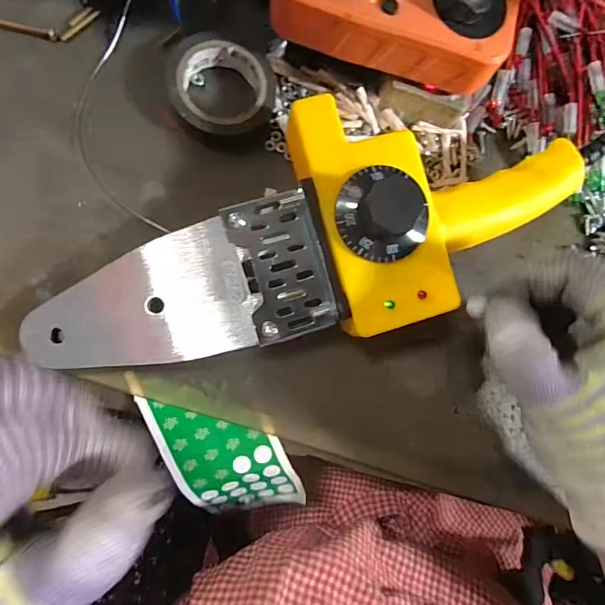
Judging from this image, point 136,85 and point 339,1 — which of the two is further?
point 136,85

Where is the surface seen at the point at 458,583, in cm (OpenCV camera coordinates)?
(9.4, 16.8, 25.4)

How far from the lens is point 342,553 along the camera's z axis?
22.1 centimetres

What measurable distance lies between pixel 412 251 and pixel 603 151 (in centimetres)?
13.7

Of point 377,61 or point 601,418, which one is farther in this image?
point 377,61

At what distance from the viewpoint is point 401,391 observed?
0.850ft

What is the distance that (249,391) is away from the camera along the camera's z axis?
9.68 inches

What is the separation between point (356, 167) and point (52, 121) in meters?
0.175

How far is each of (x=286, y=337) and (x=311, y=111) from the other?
0.384 ft

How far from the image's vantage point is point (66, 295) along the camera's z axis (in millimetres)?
220

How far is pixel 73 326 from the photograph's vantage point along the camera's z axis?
0.724 feet

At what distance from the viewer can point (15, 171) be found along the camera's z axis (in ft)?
0.770

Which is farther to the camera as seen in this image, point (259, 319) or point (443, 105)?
point (443, 105)

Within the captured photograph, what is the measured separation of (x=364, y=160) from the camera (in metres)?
0.217

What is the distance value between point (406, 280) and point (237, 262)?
0.295ft

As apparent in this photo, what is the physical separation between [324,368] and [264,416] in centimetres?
4.5

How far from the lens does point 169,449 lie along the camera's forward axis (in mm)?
239

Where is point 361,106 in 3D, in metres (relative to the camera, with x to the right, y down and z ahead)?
(0.036, -0.121, 0.262)

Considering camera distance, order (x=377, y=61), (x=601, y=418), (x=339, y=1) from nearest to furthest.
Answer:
(x=601, y=418), (x=339, y=1), (x=377, y=61)

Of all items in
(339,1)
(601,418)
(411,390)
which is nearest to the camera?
(601,418)

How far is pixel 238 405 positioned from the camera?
24.5 cm

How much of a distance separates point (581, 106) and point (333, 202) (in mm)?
190

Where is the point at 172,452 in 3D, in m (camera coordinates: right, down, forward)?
(-0.073, 0.084, 0.238)
